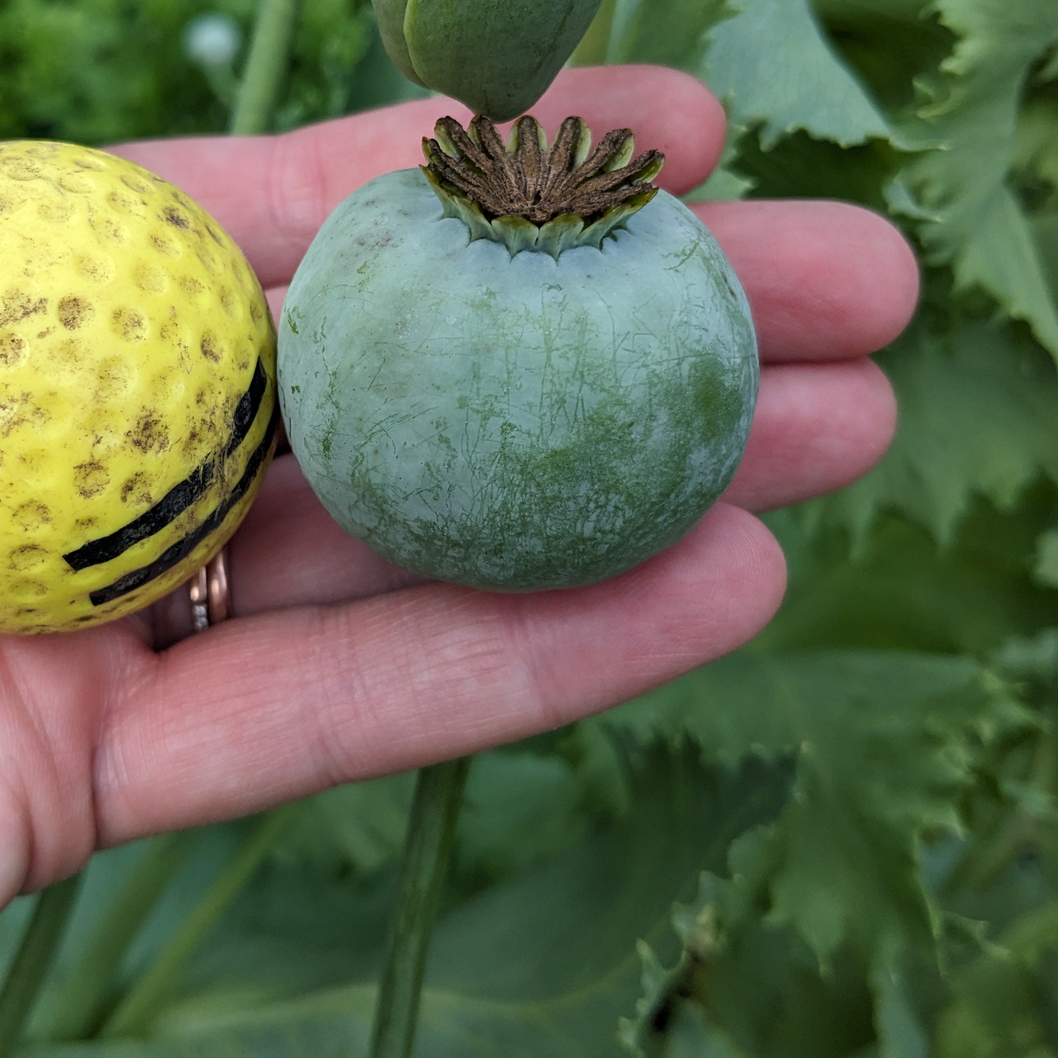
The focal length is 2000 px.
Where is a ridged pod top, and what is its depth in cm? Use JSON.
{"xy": [539, 181], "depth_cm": 17.2}
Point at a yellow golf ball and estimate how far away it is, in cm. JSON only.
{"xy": [28, 386], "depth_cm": 17.6}
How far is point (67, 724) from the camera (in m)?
0.207
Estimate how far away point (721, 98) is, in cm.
21.1
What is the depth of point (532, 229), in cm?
16.7
